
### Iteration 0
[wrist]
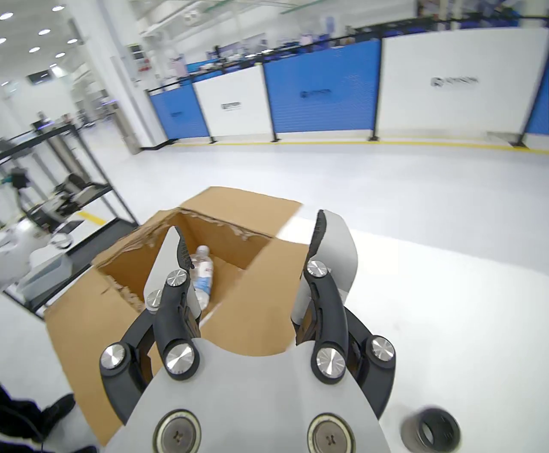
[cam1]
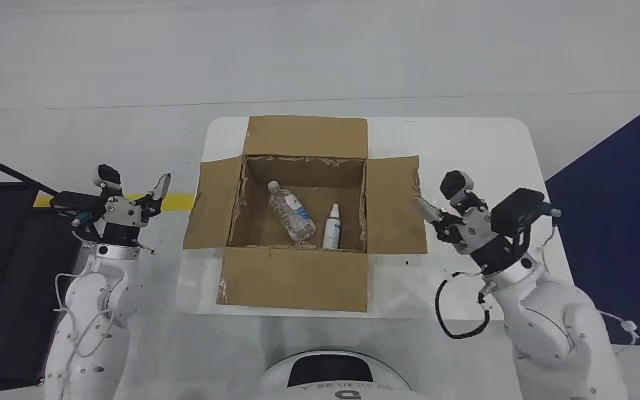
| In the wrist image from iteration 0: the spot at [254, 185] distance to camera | 231 cm |

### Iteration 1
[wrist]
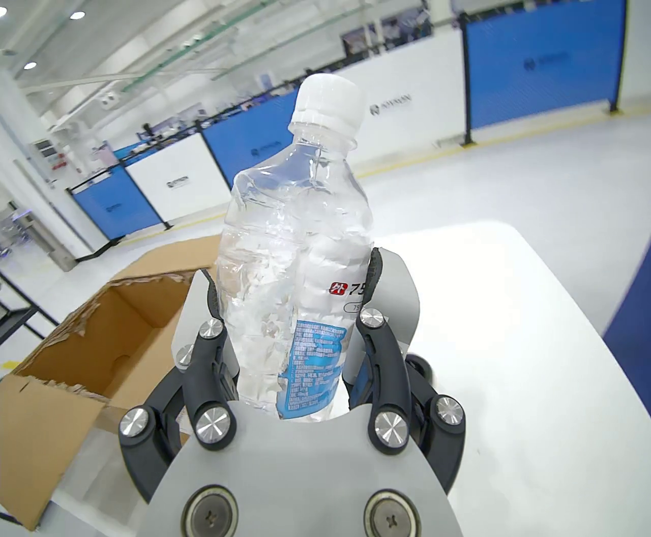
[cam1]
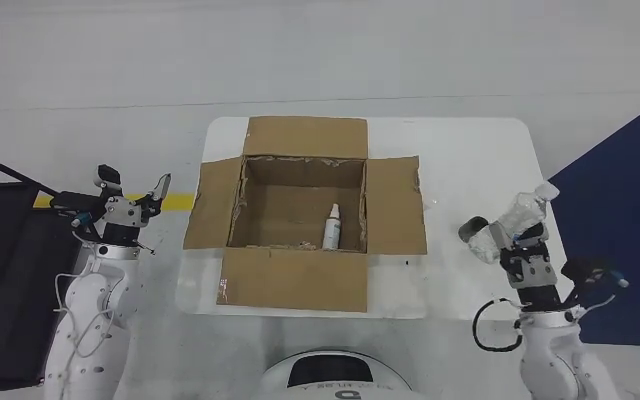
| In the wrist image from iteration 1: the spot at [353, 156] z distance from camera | 272 cm |

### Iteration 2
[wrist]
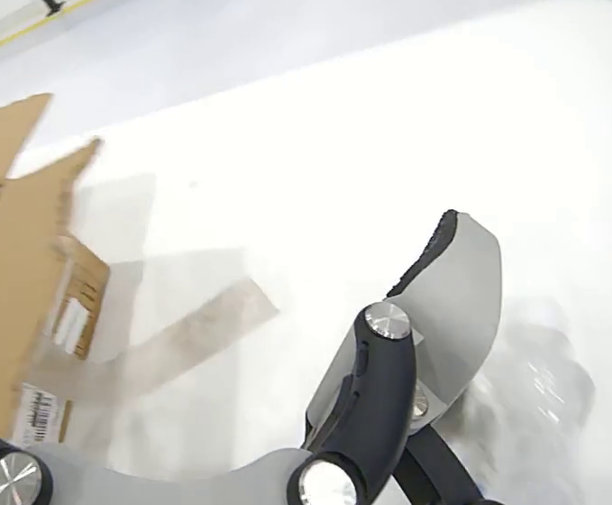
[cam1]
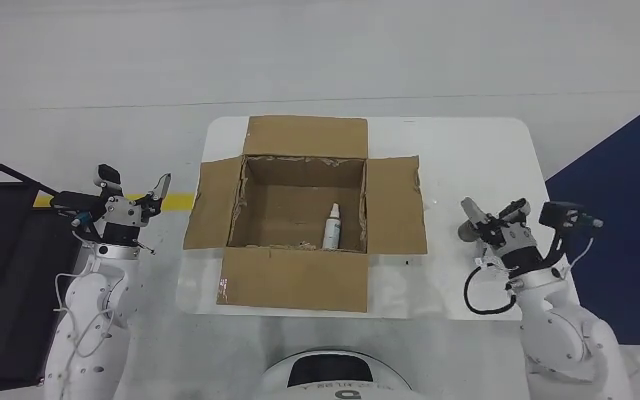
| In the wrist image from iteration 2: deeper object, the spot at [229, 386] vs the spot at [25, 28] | the spot at [25, 28] |
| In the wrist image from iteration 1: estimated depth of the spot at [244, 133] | 283 cm |
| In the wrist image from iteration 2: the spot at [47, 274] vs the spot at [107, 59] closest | the spot at [47, 274] |
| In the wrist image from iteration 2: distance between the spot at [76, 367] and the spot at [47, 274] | 17 cm |
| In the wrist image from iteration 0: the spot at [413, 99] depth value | 201 cm |
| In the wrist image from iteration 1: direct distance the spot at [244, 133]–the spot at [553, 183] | 293 cm |
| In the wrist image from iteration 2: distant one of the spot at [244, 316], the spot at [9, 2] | the spot at [9, 2] |
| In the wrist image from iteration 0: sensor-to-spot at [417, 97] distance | 198 cm |
